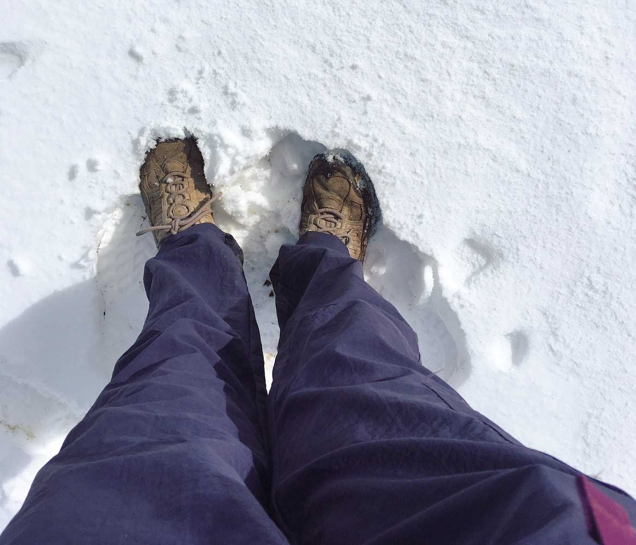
| proximity winner the point at x=130, y=461 vs the point at x=353, y=84 | The point at x=130, y=461. |
| the shoelace at pixel x=186, y=219 depth (from camera) | 1.007 m. |
| the shoelace at pixel x=186, y=219 → the hiking boot at pixel x=175, y=188 length | 0.051 m. |
| the point at x=130, y=461 to the point at x=422, y=263 straight line | 0.550 m. |
| the hiking boot at pixel x=175, y=188 z-depth | 1.015 m. |
